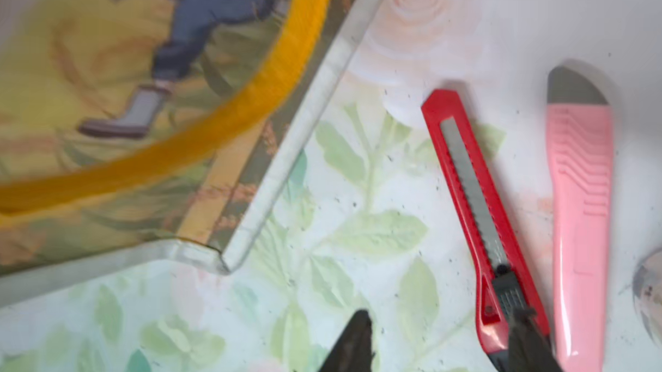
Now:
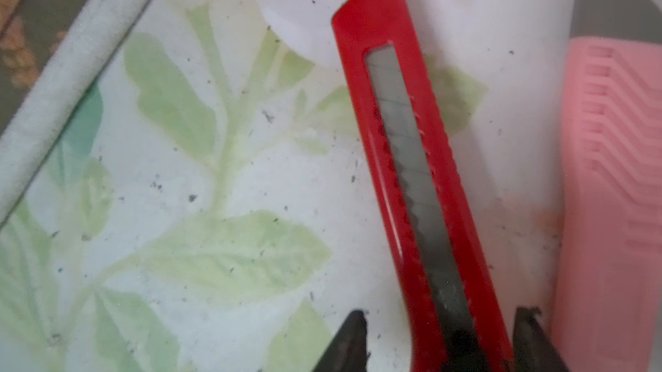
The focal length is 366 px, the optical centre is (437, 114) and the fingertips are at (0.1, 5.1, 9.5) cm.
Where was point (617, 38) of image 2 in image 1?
[569, 103]
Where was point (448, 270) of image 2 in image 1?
[492, 234]
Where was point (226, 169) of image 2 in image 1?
[371, 188]
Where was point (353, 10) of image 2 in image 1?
[431, 101]
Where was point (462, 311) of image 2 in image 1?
[502, 255]
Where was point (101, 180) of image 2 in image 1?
[308, 198]
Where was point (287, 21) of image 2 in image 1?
[396, 107]
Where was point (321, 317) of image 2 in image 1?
[426, 264]
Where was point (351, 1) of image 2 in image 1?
[430, 97]
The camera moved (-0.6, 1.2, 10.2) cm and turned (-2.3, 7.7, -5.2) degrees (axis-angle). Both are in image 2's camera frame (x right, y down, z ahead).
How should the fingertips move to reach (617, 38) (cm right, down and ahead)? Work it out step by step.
In image 1: (569, 103)
Lens distortion: small
Without the rotation = (569, 103) rotated by (2.3, -7.7, 5.2) degrees = (517, 98)
Shift in x = 517 − 617 = -100 px
Pixels from centre = 517 − 437 = 80 px
Depth = (focal length × move right − pixels from centre × move ahead) ÷ shift = (366 × (-0.6) − 80 × 10.2) ÷ (-100) = (-219.6 − 816) ÷ (-100) = -1035.6 ÷ (-100) = 10.4 cm
Right of the camera ≈ 5.1 cm
Down from the camera ≈ -2.0 cm
From the fingertips = (right, down, depth) − fingertips = (5.1, -2.0, 10.4) − (0.1, 5.1, 9.5) = (5.0, -7.1, 0.9) cm
Between the fingers? no
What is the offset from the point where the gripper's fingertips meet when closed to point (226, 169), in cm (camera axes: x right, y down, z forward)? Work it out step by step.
In image 1: (371, 188)
Lens distortion: small
Without the rotation = (371, 188) rotated by (2.3, -7.7, 5.2) degrees = (313, 166)
Shift in x = 313 − 226 = 87 px
Pixels from centre = 313 − 437 = -124 px
Depth = (focal length × move right − pixels from centre × move ahead) ÷ shift = (366 × (-0.6) − (-124) × 10.2) ÷ 87 = (-219.6 − (-1264.8)) ÷ 87 = 1045.2 ÷ 87 = 12.0 cm
Right of the camera ≈ -6.9 cm
Down from the camera ≈ 1.6 cm
From the fingertips = (right, down, depth) − fingertips = (-6.9, 1.6, 12.0) − (0.1, 5.1, 9.5) = (-7.0, -3.5, 2.5) cm
Between the fingers? no
